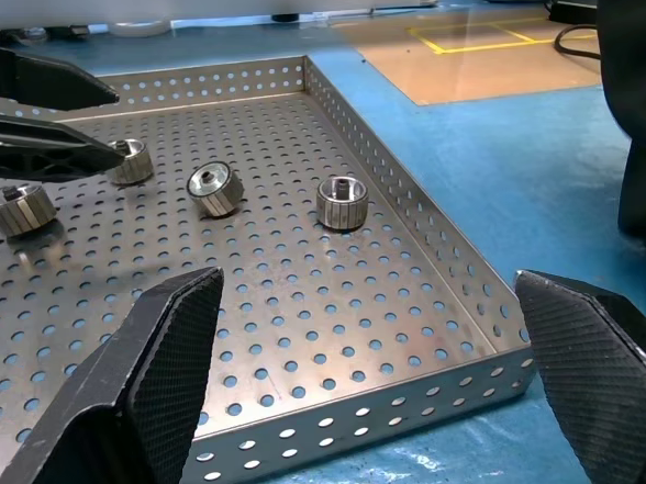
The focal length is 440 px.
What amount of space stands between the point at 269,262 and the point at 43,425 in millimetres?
204

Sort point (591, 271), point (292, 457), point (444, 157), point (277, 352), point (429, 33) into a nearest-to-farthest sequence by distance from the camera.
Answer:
point (292, 457), point (277, 352), point (591, 271), point (444, 157), point (429, 33)

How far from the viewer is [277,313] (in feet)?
0.754

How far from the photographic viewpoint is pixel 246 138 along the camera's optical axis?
38.7 centimetres

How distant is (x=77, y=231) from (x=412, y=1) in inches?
27.98

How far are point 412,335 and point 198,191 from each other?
0.533 ft

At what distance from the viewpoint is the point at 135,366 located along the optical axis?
2.51 inches

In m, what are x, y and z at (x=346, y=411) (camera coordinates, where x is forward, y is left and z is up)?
(0.158, -0.009, -0.062)

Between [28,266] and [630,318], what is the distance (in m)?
0.294

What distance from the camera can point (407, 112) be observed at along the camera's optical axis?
1.419 ft

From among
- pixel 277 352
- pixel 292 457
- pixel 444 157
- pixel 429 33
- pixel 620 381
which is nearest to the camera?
pixel 620 381

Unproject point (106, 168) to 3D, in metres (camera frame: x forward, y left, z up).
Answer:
(0.246, 0.125, 0.042)

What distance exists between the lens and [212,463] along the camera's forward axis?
153 mm

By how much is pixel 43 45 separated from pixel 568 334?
75.7 centimetres

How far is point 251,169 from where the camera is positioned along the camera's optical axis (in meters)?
0.348

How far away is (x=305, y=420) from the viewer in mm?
155

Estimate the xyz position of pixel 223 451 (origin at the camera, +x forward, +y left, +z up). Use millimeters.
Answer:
(151, 35, -74)

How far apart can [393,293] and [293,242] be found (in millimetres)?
73

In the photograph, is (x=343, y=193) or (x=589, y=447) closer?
(x=589, y=447)

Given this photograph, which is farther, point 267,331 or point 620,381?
point 267,331

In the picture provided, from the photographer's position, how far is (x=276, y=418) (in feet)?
0.490

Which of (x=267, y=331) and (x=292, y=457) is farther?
(x=267, y=331)

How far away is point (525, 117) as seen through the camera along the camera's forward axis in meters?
0.425
